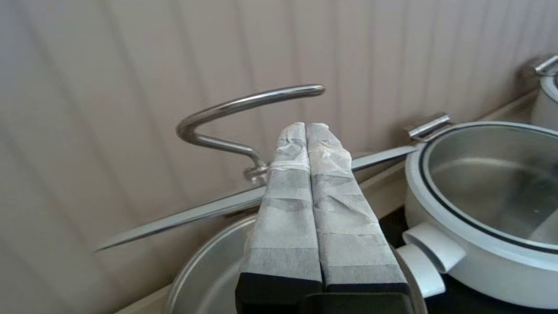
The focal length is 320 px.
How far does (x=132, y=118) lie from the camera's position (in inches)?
16.64

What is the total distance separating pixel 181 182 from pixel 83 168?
0.14 m

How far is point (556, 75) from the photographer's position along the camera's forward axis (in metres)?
0.72

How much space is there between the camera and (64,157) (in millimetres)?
406

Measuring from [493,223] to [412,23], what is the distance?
379 millimetres

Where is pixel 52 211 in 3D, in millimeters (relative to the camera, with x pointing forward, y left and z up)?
(430, 303, -73)

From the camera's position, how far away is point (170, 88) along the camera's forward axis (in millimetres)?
428

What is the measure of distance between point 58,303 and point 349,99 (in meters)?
0.58

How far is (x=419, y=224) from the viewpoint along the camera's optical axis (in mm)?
495

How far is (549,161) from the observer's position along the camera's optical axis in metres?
0.59

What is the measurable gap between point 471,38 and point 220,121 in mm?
545

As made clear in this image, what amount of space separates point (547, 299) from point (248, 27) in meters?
0.54

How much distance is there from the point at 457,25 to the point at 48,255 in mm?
798

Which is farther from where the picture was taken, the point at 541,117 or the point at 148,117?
the point at 541,117

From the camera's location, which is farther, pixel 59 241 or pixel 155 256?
pixel 155 256

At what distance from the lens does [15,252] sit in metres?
0.43

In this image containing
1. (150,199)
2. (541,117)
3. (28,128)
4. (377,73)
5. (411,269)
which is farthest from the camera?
(541,117)

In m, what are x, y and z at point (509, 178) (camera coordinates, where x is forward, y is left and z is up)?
(0.619, -0.445, -0.042)

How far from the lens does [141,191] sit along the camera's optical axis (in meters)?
0.48

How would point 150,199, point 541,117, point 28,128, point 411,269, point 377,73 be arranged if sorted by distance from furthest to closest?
point 541,117, point 377,73, point 150,199, point 411,269, point 28,128

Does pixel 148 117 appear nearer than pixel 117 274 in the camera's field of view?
Yes

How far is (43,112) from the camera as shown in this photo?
0.37 m

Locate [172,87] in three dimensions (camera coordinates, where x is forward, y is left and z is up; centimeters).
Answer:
(42.8, 14.2, 9.2)
